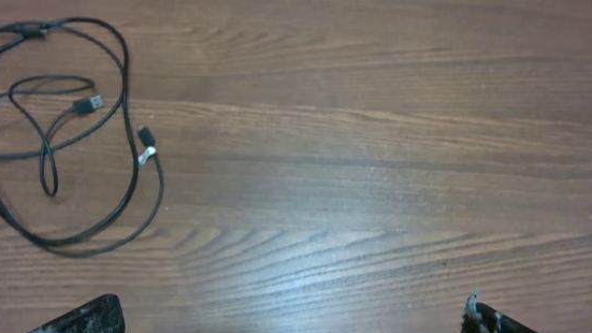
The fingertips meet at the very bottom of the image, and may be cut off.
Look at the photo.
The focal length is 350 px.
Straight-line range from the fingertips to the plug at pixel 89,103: 41.4 cm.
